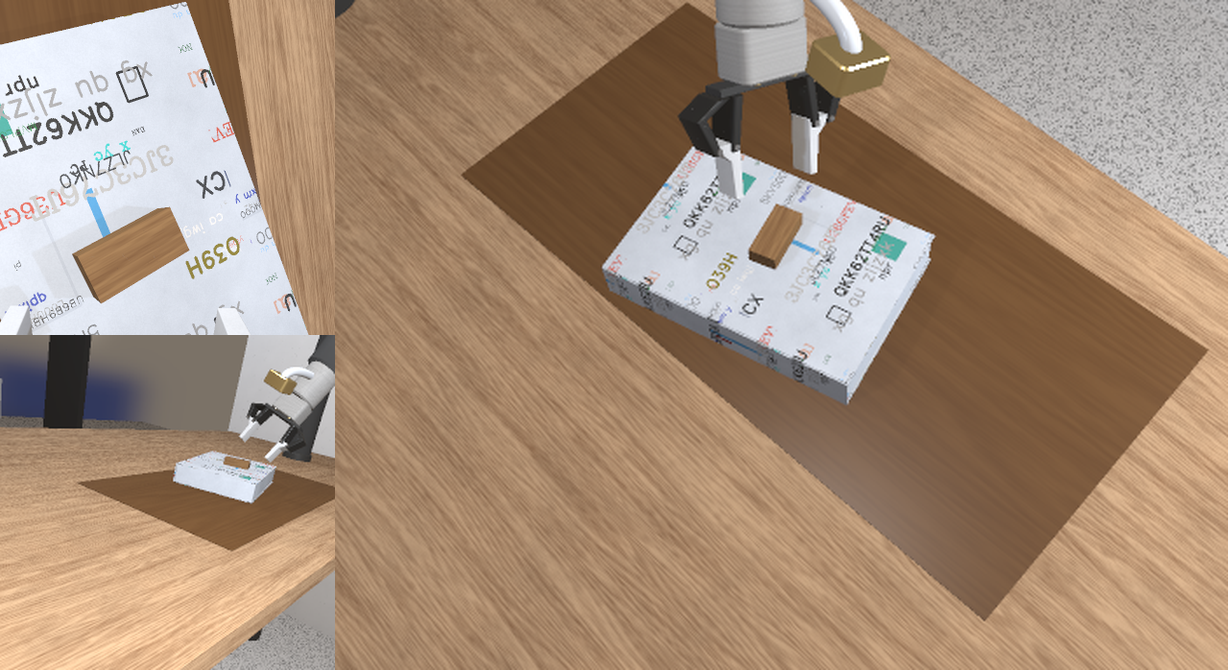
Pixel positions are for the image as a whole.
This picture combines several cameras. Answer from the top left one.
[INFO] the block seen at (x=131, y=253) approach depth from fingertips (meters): 0.035
